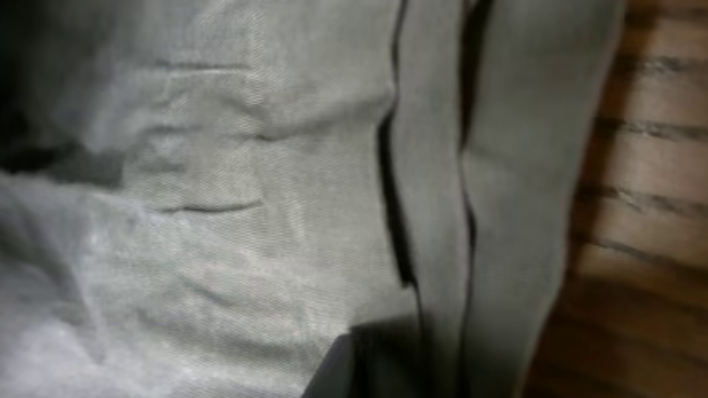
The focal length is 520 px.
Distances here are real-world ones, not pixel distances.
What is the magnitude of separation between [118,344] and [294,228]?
0.215 feet

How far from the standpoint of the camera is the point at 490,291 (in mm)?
89

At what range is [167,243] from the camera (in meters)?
0.123

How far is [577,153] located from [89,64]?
0.112 meters

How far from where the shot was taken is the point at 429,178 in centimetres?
9.1

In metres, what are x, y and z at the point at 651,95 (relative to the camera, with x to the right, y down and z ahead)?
(0.042, -0.014, 0.071)

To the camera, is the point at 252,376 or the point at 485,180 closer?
the point at 485,180

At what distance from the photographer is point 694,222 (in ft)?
0.237

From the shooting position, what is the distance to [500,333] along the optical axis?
9.0 cm

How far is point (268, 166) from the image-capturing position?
106mm

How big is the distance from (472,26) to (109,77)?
8.8 centimetres

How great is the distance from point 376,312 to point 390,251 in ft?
0.041

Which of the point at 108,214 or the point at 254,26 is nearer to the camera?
the point at 254,26

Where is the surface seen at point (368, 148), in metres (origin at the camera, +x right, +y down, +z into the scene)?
(0.003, -0.009, 0.096)

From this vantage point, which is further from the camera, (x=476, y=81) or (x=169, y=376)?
(x=169, y=376)

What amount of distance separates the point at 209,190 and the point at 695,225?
90mm

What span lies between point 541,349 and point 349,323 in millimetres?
36

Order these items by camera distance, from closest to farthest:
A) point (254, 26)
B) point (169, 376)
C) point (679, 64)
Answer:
point (679, 64), point (254, 26), point (169, 376)

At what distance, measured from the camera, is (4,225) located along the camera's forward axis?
0.481 ft

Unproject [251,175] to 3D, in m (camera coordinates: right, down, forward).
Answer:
(-0.021, -0.005, 0.109)

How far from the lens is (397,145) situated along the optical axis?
0.093m

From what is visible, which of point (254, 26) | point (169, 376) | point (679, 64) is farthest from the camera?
point (169, 376)

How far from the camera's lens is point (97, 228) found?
0.435ft
